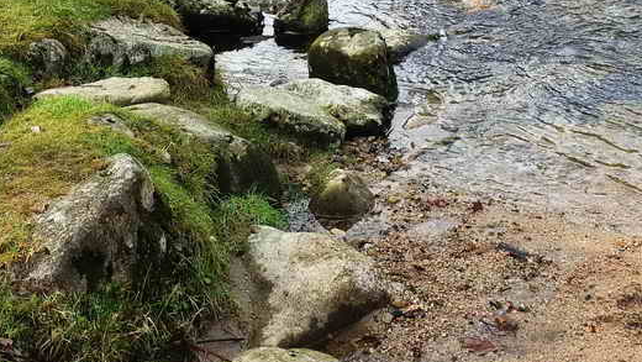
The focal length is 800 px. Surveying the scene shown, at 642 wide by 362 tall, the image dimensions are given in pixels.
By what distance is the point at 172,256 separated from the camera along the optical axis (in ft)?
16.1

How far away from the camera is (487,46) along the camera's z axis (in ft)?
33.0

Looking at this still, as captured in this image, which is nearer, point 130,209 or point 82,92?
point 130,209

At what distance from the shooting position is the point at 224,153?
20.6 feet

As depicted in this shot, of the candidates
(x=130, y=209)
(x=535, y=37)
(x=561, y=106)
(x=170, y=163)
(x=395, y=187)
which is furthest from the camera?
(x=535, y=37)

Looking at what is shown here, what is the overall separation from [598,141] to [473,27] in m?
3.37

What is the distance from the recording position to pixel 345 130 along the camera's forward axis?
803 centimetres

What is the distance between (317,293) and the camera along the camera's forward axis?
17.2 ft

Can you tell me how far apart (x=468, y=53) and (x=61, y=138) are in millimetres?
6002

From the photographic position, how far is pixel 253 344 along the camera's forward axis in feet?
16.2

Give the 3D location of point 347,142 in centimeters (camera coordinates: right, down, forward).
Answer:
(26, -39, 799)

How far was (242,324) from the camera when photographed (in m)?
5.04

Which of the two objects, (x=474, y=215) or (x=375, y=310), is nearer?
(x=375, y=310)

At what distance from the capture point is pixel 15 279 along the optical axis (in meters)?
4.21

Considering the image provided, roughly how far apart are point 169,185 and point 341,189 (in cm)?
175

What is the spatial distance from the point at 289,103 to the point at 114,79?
1.83 metres

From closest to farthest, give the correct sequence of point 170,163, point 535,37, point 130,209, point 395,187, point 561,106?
point 130,209 < point 170,163 < point 395,187 < point 561,106 < point 535,37

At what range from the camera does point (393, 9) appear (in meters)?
11.4

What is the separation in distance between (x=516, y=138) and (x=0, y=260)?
5.25 meters

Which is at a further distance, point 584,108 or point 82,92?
point 584,108

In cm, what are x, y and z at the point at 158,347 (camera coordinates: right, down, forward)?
(-91, 92, 454)

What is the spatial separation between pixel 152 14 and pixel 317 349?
507cm

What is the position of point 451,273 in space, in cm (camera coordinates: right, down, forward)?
(94, 66, 593)
